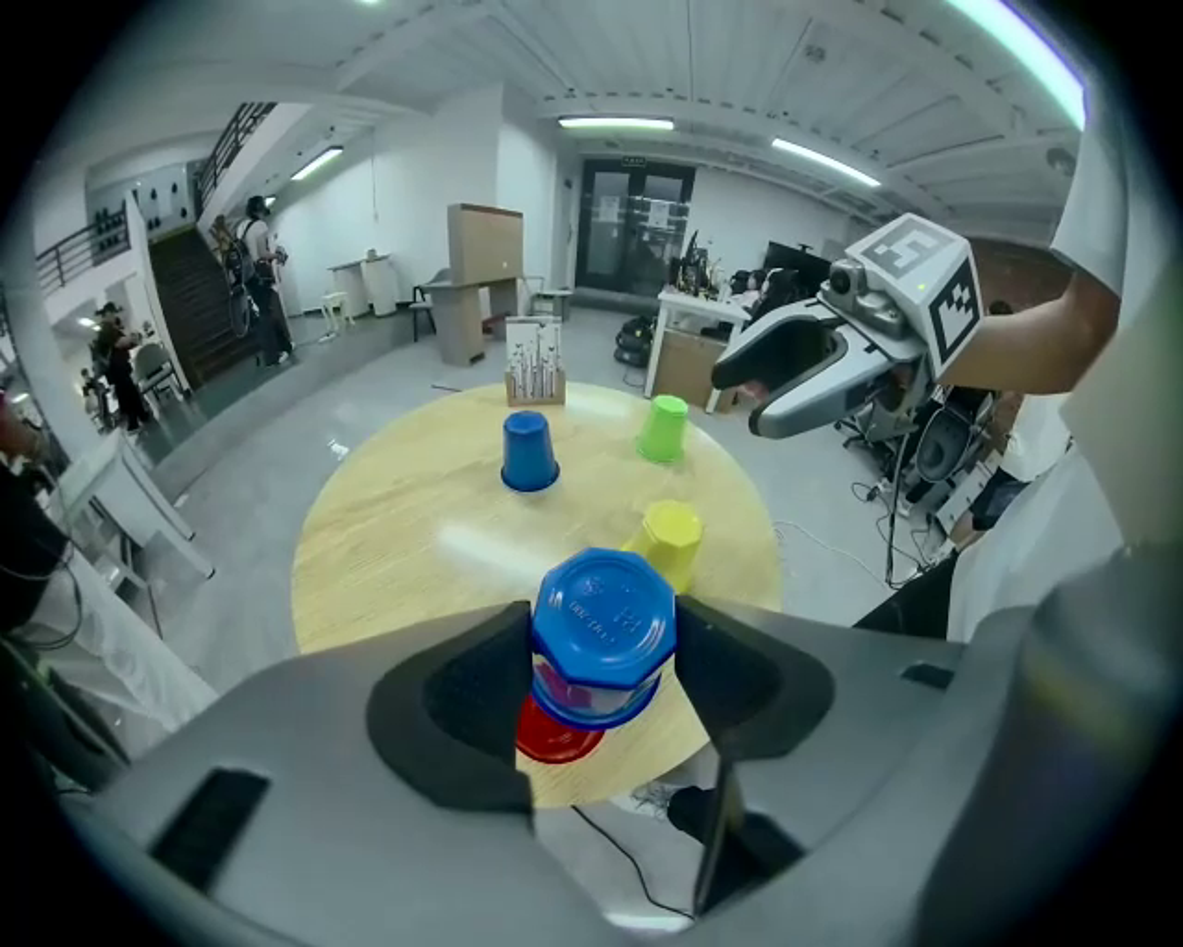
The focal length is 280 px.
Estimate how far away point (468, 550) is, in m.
0.261
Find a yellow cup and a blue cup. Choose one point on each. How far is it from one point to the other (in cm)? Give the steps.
Yellow cup: at (668, 541), depth ≈ 20.1 cm
Blue cup: at (527, 468), depth ≈ 31.0 cm
Difference in the image plane ≈ 14.1 cm
Depth difference = 31.0 − 20.1 = 10.9 cm
Total distance = √(difference in the image plane² + depth difference²) = √(14.1² + 10.9²) = 17.8 cm
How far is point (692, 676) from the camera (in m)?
0.073
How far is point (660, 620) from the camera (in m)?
0.081
